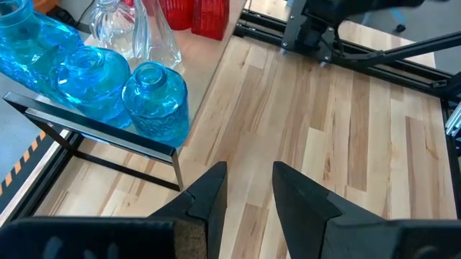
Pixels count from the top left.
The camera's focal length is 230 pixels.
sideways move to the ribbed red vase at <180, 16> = 9.1 centimeters left
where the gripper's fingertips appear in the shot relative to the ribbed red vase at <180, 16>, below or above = below
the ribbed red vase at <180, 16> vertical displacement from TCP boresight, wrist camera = 10.0 centimeters up
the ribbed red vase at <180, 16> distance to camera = 35.7 centimeters
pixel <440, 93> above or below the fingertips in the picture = above
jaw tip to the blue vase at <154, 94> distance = 13.7 centimeters
